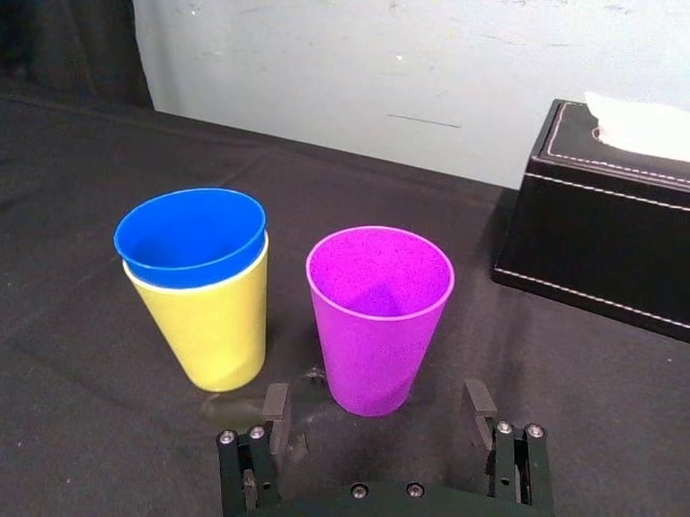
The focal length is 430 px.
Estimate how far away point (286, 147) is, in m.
0.47
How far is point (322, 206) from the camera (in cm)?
37.8
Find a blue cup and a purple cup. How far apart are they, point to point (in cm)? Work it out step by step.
Blue cup: at (192, 237), depth ≈ 21.9 cm
Purple cup: at (382, 282), depth ≈ 22.4 cm
Gap across the image ≈ 10.1 cm
Depth gap = 22.4 - 21.9 = 0.5 cm
Straight-line distance = sqrt(gap across the image^2 + depth gap^2) = sqrt(10.1^2 + 0.5^2) = 10.1 cm
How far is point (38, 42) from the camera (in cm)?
71.7
